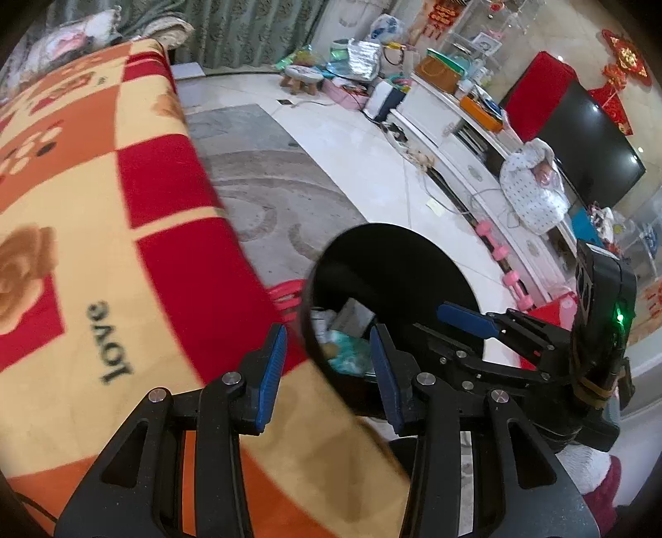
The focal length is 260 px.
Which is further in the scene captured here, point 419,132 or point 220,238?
point 419,132

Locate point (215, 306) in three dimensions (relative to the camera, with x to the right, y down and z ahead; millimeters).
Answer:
(-72, 23, 153)

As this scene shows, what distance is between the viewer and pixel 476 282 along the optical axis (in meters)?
1.053

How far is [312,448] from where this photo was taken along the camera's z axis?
129 millimetres

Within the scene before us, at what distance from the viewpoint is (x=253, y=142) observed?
98.0 centimetres

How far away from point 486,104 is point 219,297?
160.2cm

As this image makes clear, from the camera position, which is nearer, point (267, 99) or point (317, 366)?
point (317, 366)

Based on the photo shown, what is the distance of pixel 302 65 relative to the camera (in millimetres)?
1405

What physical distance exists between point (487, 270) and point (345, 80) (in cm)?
154.6

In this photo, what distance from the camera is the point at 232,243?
0.185 meters

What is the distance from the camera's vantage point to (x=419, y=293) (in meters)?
0.319

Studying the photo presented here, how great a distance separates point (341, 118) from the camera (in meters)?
1.381

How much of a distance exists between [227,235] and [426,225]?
3.550ft

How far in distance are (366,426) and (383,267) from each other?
201 mm

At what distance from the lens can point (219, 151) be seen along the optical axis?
0.887 m

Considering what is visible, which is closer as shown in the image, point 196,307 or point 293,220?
point 196,307

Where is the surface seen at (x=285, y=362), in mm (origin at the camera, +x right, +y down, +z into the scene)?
(-27, 58, 153)
